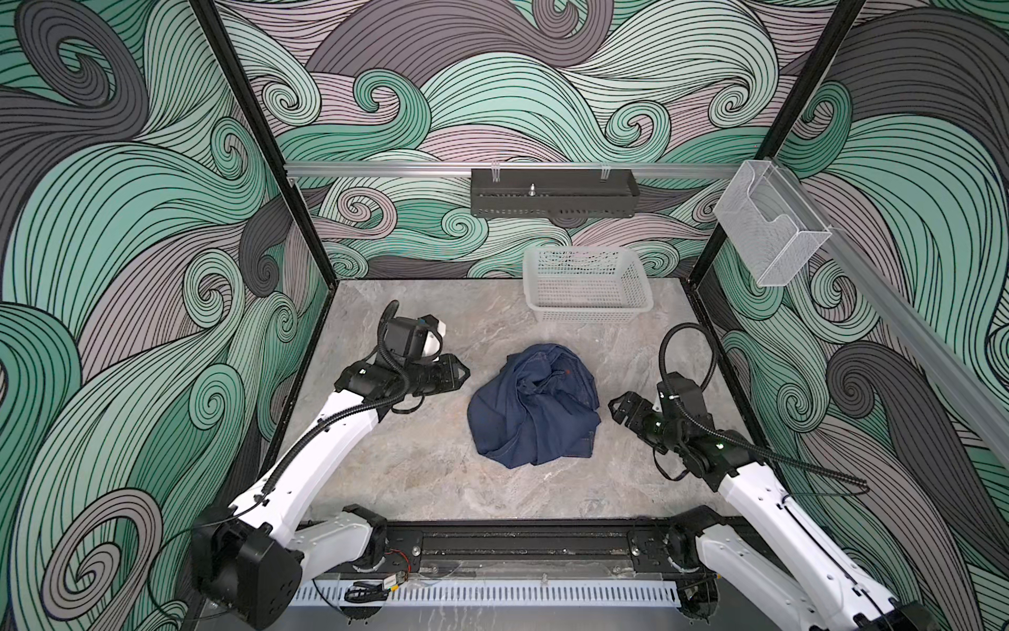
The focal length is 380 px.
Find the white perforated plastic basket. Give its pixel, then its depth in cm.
(563, 283), 123.9 cm
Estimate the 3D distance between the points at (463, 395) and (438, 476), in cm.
20.0
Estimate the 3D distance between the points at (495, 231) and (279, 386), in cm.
73.2
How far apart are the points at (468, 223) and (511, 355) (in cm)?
41.5
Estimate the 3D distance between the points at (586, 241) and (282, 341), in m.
0.92
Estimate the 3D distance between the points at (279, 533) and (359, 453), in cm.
51.1
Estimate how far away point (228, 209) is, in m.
0.80
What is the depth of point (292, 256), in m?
1.07
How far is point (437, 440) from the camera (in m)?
0.90
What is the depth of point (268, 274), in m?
0.96
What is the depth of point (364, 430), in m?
0.52
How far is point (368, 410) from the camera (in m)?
0.51
